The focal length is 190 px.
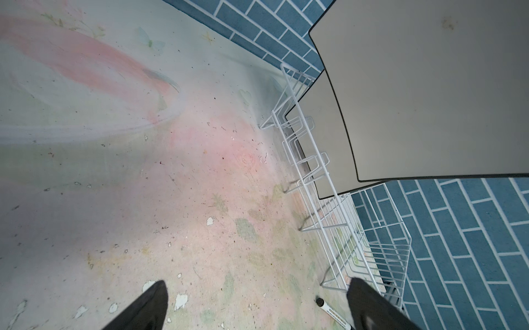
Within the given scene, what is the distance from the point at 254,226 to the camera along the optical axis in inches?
12.63

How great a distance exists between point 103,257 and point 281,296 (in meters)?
0.254

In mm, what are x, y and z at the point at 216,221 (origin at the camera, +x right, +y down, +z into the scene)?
(-61, 58, 276)

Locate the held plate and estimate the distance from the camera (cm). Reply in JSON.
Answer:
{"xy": [429, 85], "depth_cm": 22.6}

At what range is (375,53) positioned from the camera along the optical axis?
10.05 inches

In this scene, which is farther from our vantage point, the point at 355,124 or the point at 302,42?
the point at 302,42

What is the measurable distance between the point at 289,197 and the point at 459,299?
0.568 metres

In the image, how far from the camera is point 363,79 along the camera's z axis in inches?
10.85

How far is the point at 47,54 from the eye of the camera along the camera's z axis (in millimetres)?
209

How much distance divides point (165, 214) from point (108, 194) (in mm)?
62

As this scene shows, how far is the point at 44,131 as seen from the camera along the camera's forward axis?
0.185 metres

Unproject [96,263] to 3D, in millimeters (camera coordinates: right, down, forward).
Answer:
(-156, 75, 179)

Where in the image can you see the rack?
(332,242)

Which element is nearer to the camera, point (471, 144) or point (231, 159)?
point (471, 144)

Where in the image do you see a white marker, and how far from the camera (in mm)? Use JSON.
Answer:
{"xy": [329, 308], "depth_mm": 362}

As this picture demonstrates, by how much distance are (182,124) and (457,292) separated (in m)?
0.801

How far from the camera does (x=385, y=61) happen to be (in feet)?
0.820

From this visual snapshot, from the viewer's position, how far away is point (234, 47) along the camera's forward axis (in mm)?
462

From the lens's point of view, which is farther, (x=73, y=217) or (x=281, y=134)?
(x=281, y=134)

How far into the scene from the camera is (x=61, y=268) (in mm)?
164
